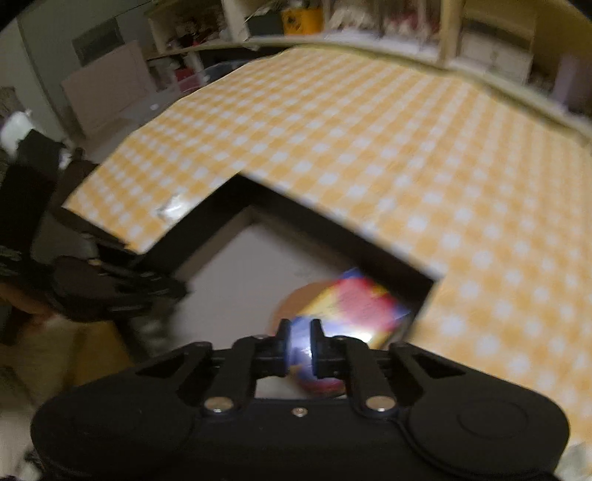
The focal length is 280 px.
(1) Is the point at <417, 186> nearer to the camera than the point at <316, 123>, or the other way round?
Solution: the point at <417, 186>
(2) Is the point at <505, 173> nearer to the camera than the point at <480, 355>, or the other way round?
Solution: the point at <480, 355>
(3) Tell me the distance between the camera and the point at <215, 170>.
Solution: 34.6 cm
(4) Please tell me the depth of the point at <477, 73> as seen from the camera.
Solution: 37.9 cm
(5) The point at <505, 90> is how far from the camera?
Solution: 34.9 cm
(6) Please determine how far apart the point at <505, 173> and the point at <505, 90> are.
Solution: 25.9 cm
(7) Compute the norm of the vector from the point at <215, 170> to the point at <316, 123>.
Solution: 15.8 cm
